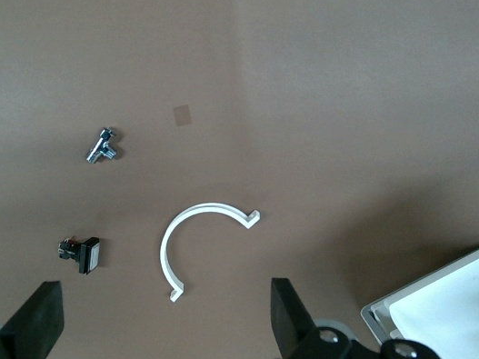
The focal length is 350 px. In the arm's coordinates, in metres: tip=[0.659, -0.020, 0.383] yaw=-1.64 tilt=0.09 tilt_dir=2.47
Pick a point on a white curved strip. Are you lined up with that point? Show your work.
White curved strip: pixel (213, 207)
Going straight down, the gripper lands at: (197, 152)
Error right in the image ≈ 0.024 m
Error up in the image ≈ -0.085 m
Image right, in the arm's axes = (cos(yaw), sin(yaw)) = (cos(-1.64), sin(-1.64)) = (-0.069, -0.998)
Image up, in the arm's axes = (-sin(yaw), cos(yaw)) = (0.998, -0.069)
Move = error right × image right + error up × image up = 0.024 × (-0.069, -0.998) + (-0.085) × (0.998, -0.069) = (-0.086, -0.018) m
New position = tip + move = (0.659, -0.020) + (-0.086, -0.018) = (0.573, -0.038) m
Distance to move = √((-0.086)² + (-0.018)²) = 0.088 m
Lined up (within 0.02 m)? 0.088 ≥ 0.02, so no
